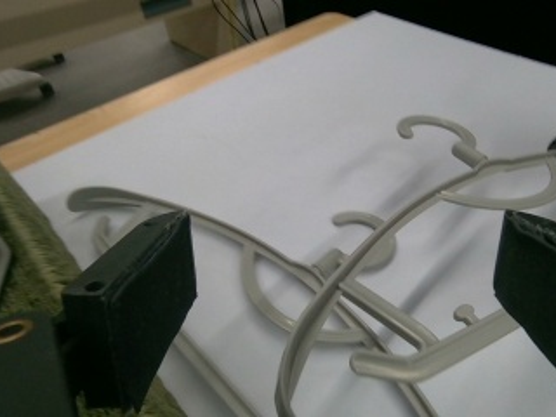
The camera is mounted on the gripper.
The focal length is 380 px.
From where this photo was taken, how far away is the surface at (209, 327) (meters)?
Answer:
0.268 meters
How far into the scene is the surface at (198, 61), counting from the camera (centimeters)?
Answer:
186.8 centimeters
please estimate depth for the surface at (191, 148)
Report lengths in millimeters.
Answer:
415 millimeters
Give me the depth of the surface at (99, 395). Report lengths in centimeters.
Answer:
6.7 centimeters
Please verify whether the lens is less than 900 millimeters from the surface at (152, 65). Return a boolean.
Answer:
false
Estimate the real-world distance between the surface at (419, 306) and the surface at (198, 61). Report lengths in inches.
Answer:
72.9 inches
